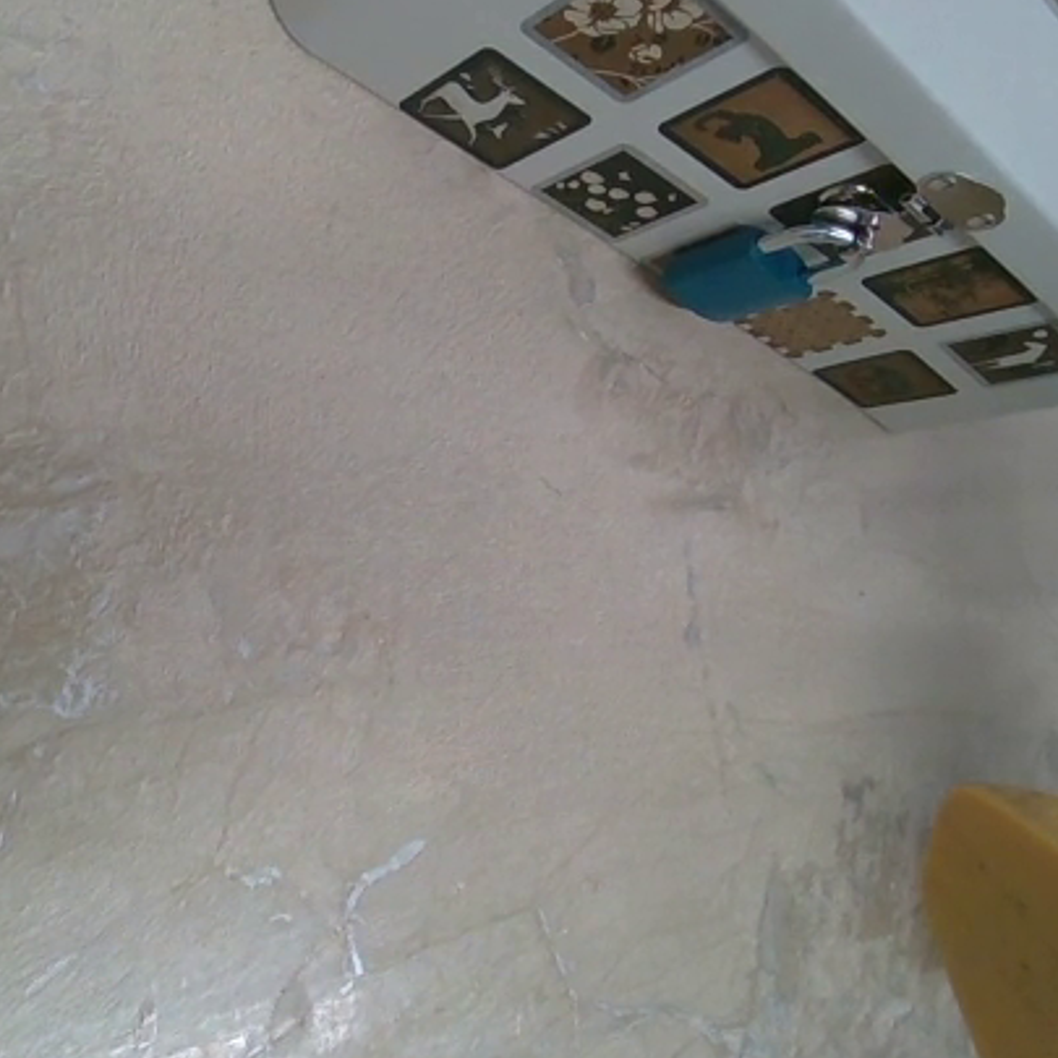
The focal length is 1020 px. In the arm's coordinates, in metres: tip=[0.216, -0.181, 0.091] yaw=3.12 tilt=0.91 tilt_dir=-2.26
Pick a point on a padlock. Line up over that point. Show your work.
Padlock: at (737, 267)
Going straight down, the gripper lands at: (86, 778)
Error right in the image ≈ 0.130 m
Error up in the image ≈ 0.106 m
Image right, in the arm's axes = (cos(yaw), sin(yaw)) = (cos(3.12), sin(3.12)) = (-1.000, 0.022)
Image up, in the arm's axes = (-sin(yaw), cos(yaw)) = (-0.022, -1.000)
Move = error right * image right + error up * image up = 0.130 * (-1.000, 0.022) + 0.106 * (-0.022, -1.000) = (-0.132, -0.103) m
Goal = tip + move = (0.216, -0.181) + (-0.132, -0.103) = (0.084, -0.284) m
Length of the move = sqrt((-0.132)^2 + (-0.103)^2) = 0.167 m
Lined up to begin with (within 0.02 m)? 0.167 >= 0.02, so no
